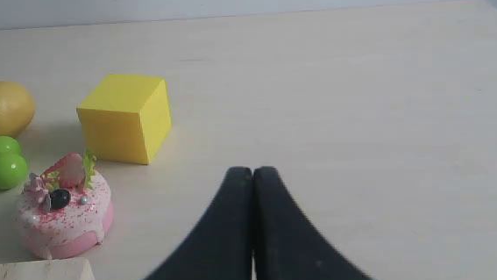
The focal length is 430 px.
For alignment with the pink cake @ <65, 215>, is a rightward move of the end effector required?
no
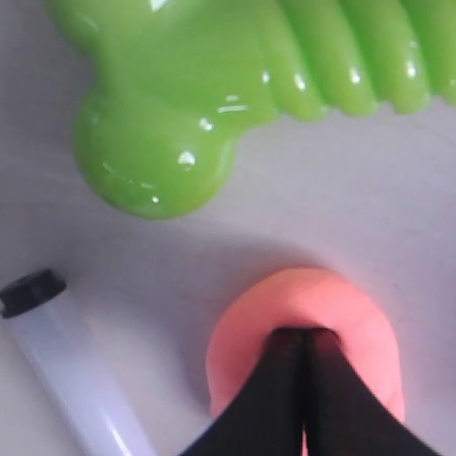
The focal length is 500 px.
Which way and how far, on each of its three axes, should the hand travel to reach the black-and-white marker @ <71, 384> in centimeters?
To get to the black-and-white marker @ <71, 384>: 5.6 cm left, 0.6 cm down and 0.1 cm forward.
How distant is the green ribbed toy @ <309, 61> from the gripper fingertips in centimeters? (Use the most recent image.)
roughly 7.0 cm
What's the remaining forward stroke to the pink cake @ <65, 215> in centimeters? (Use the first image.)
Roughly 14.8 cm ahead of the tips.
